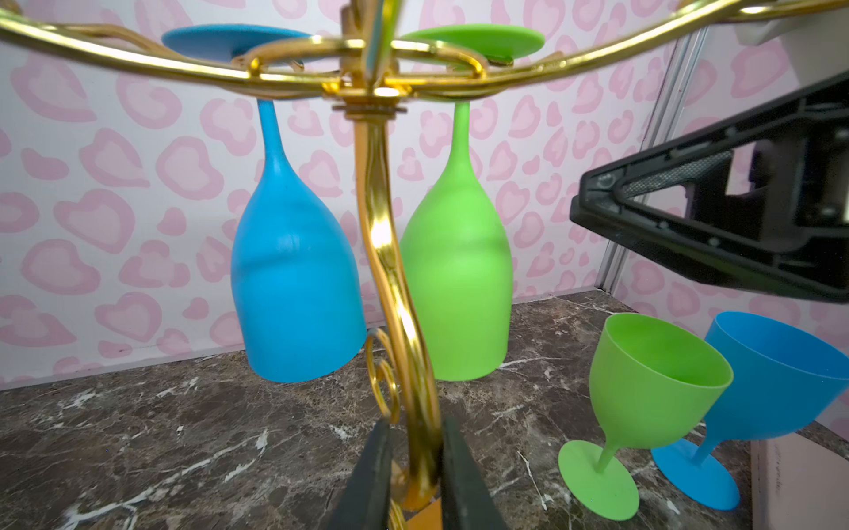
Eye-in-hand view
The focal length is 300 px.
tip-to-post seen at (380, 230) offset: Left by 0.8 cm; up by 5.8 cm; forward by 1.9 cm
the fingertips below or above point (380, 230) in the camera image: Below
